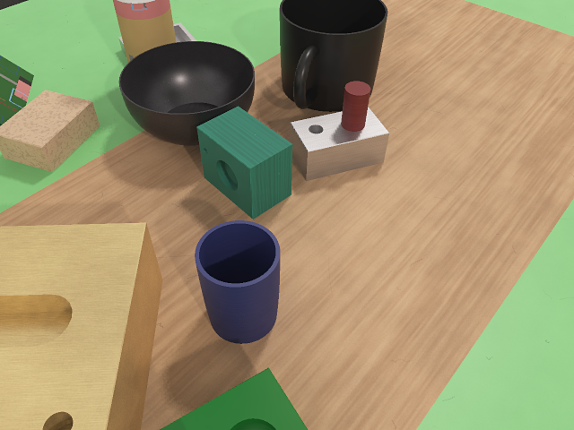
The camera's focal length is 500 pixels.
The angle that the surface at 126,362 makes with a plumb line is 0 deg.
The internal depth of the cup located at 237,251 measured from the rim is 0.059 meters.
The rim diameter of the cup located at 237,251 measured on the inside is 0.041 meters.
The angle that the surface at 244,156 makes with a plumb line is 89 deg.
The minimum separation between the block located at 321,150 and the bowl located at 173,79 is 0.037 meters.
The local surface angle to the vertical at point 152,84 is 27 deg.
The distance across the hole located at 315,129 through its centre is 0.012 meters.
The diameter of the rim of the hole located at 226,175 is 0.025 meters.
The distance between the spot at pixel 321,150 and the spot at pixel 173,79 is 0.169 meters.
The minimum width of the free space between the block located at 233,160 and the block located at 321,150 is 0.019 meters.
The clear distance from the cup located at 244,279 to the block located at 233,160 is 0.057 meters.
